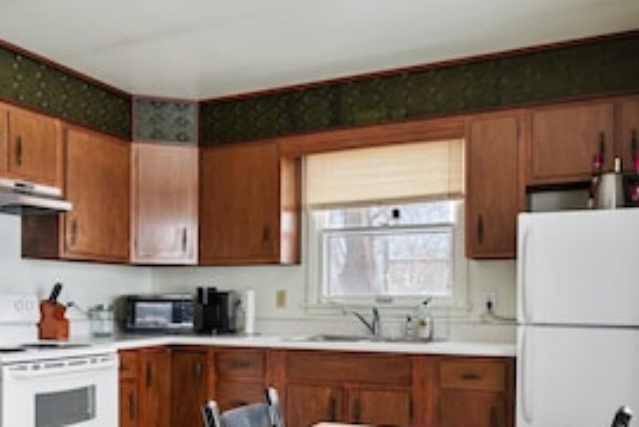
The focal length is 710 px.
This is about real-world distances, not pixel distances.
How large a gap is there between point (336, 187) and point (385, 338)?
1010 mm

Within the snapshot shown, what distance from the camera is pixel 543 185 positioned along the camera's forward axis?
386 cm

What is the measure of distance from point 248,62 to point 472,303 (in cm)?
188

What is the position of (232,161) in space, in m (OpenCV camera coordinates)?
(-0.58, -0.32, 4.66)

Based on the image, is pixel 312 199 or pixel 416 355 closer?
pixel 416 355

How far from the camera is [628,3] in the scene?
134 inches

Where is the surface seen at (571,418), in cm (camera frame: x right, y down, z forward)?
(109, 90, 310)

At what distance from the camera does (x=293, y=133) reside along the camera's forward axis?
14.9ft

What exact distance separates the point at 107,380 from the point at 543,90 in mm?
2729

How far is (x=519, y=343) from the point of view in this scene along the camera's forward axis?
325 centimetres

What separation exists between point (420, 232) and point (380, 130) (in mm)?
670

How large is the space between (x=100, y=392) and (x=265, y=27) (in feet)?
6.56

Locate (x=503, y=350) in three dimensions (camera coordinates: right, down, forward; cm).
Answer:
(89, 68, 352)

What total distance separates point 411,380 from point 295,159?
66.3 inches

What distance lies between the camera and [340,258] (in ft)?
15.2

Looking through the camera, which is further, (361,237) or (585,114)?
(361,237)

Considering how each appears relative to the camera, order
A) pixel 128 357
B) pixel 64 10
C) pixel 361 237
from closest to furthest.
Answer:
pixel 64 10
pixel 128 357
pixel 361 237

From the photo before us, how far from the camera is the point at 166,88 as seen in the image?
14.9ft

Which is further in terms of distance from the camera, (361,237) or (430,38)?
(361,237)

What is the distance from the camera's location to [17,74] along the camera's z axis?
3735 millimetres

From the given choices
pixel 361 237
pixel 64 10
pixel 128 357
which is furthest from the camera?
pixel 361 237

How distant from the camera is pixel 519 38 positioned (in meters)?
3.82

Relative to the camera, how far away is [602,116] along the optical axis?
3.76 m
